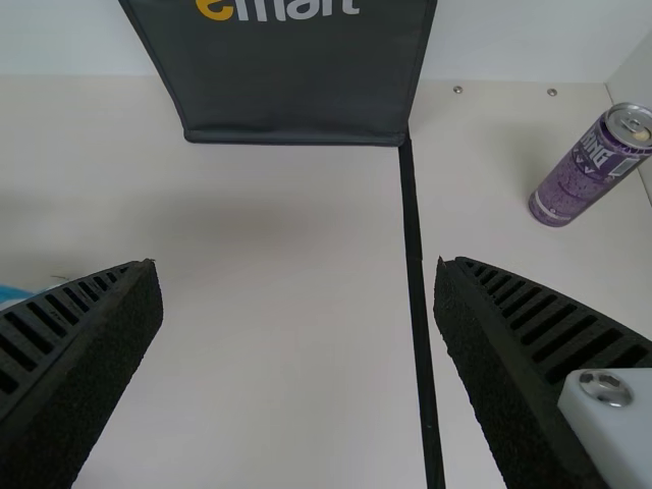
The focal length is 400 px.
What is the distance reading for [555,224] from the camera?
48.5 centimetres

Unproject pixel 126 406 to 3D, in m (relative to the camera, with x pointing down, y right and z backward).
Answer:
(0.164, -0.201, -0.399)

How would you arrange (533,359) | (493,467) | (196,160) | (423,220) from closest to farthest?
(533,359), (493,467), (423,220), (196,160)

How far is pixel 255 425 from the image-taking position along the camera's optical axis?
15.51 inches

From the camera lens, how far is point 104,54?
1.838ft

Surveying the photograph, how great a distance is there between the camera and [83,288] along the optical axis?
93 mm

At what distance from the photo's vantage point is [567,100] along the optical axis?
0.58m

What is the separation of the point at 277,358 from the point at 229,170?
0.25 meters

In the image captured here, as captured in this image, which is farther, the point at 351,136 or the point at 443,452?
the point at 351,136

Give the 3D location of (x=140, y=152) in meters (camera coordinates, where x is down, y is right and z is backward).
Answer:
(-0.123, -0.250, -0.532)

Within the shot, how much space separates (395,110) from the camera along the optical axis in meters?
0.49

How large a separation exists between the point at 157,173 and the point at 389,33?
33.0cm

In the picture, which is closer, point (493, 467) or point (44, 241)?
point (493, 467)

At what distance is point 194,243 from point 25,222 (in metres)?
0.21

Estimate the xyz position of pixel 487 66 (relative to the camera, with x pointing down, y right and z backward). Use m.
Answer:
(-0.258, 0.233, -0.577)

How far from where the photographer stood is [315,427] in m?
0.39

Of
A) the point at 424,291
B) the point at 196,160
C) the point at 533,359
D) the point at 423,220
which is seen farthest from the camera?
the point at 196,160

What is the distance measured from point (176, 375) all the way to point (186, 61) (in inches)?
13.15

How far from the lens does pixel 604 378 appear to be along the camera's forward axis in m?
0.06

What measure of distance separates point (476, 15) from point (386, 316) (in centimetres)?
39.8

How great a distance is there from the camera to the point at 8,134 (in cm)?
54.1

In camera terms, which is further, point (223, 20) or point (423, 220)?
point (423, 220)
